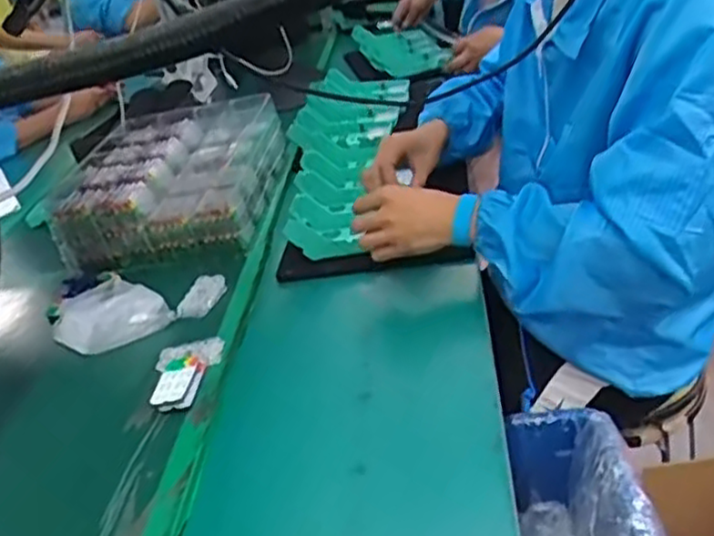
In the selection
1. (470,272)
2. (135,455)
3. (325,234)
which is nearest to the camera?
(135,455)

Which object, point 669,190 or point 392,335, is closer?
point 669,190

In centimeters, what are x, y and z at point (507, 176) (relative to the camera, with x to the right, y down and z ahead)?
(21.4, -13.0, 101.4)

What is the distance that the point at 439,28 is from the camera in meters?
1.701

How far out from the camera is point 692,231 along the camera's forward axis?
2.243 ft

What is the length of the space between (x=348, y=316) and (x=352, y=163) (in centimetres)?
41.3

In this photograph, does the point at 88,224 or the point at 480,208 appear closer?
the point at 480,208

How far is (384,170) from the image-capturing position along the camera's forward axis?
89.7cm

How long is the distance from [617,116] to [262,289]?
17.83 inches

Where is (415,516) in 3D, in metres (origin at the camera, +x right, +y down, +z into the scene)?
(0.047, 0.197, 0.571)

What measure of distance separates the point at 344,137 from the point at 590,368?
1.907 feet

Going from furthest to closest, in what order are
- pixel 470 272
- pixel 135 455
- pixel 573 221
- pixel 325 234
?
pixel 325 234 → pixel 470 272 → pixel 573 221 → pixel 135 455

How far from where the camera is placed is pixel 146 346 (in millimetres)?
816

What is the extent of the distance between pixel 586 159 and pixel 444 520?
452mm

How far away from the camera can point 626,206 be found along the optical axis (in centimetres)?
68.8

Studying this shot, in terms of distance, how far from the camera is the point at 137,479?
63.3 cm

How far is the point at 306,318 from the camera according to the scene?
0.790 m

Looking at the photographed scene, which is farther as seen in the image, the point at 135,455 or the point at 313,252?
the point at 313,252

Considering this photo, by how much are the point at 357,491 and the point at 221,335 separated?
263mm

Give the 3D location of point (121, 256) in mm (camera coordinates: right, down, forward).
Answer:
(-312, -15, 974)

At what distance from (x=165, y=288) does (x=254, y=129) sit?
29.7 cm

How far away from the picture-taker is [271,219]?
1055 mm

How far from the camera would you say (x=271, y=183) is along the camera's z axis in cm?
111.8
